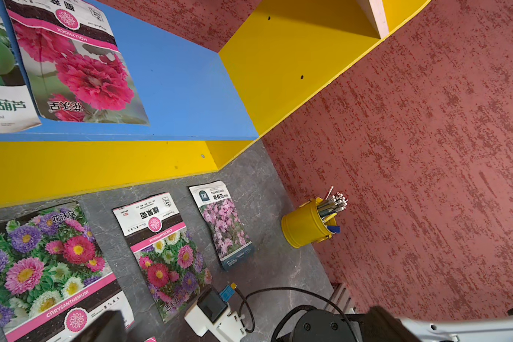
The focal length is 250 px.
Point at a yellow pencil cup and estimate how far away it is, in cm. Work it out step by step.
Location: (304, 229)
Endpoints: (299, 207), (311, 242)
Size in pixels = sqrt((311 - 299)^2 + (242 - 207)^2) = 37 px
Real size: about 9.2 cm
Distance = focal length * real size / size in pixels = 250 * 9.2 / 37 = 62.2 cm
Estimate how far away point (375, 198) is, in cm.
72.4
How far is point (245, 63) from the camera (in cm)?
51.5
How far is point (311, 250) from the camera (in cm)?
75.4
